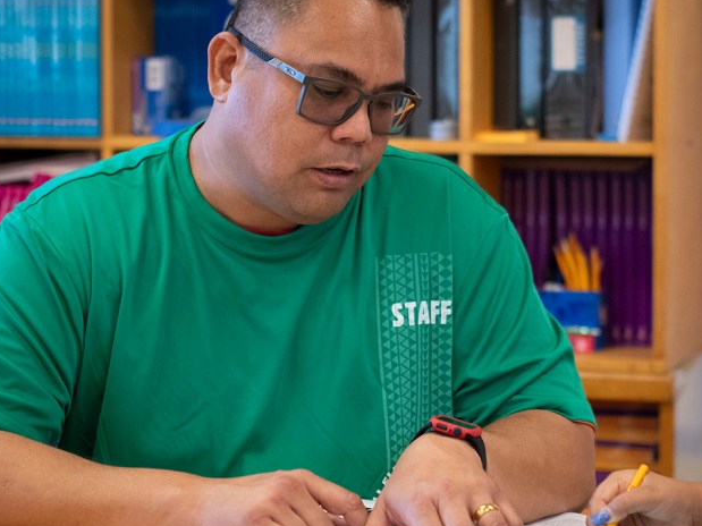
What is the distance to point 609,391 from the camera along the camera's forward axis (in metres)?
2.85

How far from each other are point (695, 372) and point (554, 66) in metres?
0.71

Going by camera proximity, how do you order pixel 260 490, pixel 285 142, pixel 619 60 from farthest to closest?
pixel 619 60 → pixel 285 142 → pixel 260 490

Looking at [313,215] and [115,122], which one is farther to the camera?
[115,122]

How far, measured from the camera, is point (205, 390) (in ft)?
5.79

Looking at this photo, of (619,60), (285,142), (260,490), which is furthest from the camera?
(619,60)

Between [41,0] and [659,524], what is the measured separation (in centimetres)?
228

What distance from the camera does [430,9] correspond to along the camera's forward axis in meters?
3.04

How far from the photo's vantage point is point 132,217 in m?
1.79

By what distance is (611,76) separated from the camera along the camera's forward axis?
297 centimetres

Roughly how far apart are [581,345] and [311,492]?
1.57 metres

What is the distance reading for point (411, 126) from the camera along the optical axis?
310 cm

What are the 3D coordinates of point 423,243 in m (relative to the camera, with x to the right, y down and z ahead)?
(0.09, -0.03, 1.87)

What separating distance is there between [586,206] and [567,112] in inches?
8.2

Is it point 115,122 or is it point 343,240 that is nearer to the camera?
point 343,240

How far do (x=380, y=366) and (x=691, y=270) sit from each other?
54.1 inches

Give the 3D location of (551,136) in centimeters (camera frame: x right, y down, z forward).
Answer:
(42, -26, 303)

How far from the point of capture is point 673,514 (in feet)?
4.68

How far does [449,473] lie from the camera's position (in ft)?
4.81

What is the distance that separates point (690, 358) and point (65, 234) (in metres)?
1.65

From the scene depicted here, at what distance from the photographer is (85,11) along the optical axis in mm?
3264

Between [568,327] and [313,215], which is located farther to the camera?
[568,327]

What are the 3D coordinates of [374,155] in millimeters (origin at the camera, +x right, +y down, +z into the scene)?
(29, -129, 1757)
